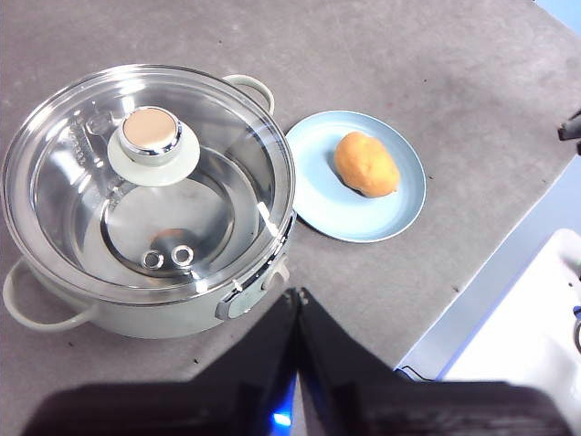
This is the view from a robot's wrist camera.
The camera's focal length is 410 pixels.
### Depth to point (x=264, y=348), please. (in millimetres)
91

### how far away is point (x=136, y=272) from the camera in this shot
(in millimetres)
396

### What depth does the camera see point (x=219, y=221) at? (in millimetres)
445

### Checking: how far is point (x=382, y=93) from point (x=264, y=348)? (in millimetres)
610

### From this vantage point, how far off is point (x=488, y=161)? (in millimetres)
614

### Tell me the distance from the viewpoint to point (x=405, y=336). (in millimetres)
480

### From the camera, how far is point (x=382, y=93)? (in millimetres)
640

### From where this photo was taken, how far away is point (x=322, y=148)? (in millimetres)
570

